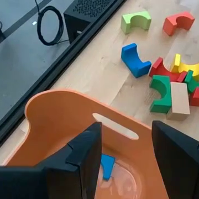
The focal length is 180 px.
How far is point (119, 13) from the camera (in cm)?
44.1
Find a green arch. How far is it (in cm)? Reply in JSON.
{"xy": [135, 21], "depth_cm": 40.8}
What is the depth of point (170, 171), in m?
0.080
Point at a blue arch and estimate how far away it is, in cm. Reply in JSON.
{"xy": [135, 59], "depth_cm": 36.2}
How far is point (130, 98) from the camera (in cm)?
33.1
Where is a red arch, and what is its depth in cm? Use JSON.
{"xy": [179, 22], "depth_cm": 41.7}
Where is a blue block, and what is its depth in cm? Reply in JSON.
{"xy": [107, 165], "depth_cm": 24.5}
